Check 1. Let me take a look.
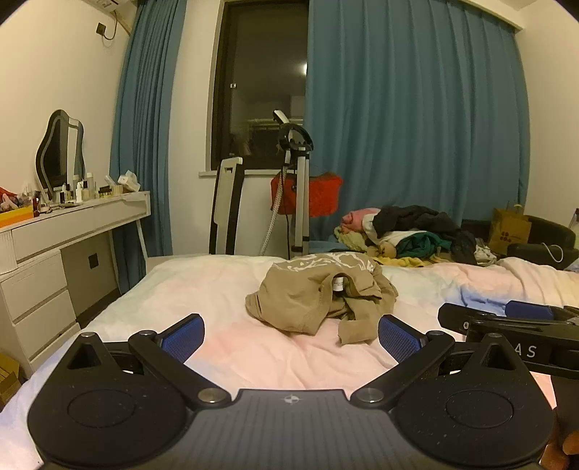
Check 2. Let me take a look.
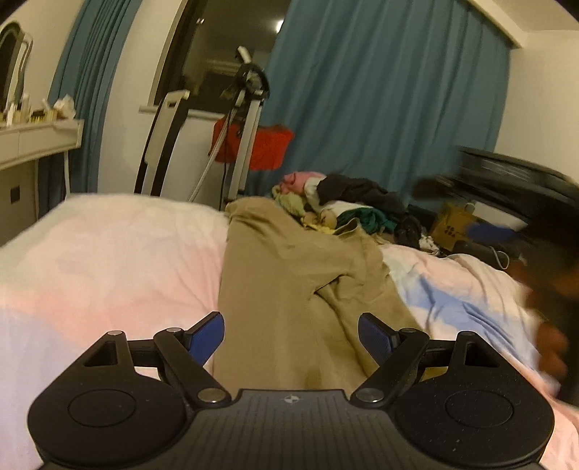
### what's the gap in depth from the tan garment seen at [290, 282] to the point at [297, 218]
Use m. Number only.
0.90

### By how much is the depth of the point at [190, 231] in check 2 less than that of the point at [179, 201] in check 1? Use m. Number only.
1.30

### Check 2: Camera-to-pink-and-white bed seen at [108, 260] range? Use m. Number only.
0.26

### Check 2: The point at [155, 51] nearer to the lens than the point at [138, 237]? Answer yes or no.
No

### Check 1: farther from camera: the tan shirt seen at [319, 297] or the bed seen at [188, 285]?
bed

